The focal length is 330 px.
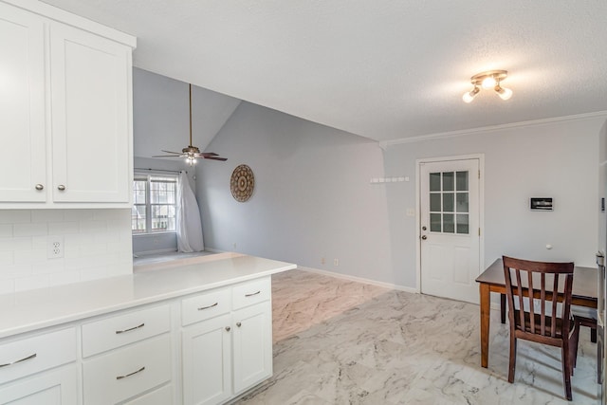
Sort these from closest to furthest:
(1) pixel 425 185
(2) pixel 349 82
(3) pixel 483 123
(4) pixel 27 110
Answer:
(4) pixel 27 110 → (2) pixel 349 82 → (3) pixel 483 123 → (1) pixel 425 185

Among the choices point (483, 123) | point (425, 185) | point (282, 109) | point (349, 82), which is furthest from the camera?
point (425, 185)

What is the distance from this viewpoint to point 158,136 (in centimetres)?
720

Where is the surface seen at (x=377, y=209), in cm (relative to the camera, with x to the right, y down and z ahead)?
(116, 10, 514)

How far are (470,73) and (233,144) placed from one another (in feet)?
19.3

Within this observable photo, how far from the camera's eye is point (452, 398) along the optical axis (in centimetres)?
230

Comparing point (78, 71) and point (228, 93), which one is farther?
point (228, 93)

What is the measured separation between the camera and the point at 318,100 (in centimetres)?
294

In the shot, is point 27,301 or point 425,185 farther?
point 425,185

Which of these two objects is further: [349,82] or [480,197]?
[480,197]

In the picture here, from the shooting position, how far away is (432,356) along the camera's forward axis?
115 inches

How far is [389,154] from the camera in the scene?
4980mm

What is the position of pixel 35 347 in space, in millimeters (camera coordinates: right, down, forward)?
(-1100, 595, 1341)

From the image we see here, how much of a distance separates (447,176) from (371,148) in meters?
1.25

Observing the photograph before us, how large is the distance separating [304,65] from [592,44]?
169 cm

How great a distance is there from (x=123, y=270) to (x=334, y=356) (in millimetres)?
1896

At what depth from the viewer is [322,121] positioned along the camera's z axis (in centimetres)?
373

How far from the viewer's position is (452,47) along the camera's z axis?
1960 mm

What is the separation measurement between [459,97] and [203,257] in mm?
2632

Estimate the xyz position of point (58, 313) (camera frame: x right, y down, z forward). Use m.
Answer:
(-1.06, 0.48, 1.41)

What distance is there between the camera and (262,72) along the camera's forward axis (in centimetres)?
231

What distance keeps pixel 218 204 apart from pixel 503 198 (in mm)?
6042

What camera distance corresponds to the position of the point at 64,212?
194 cm
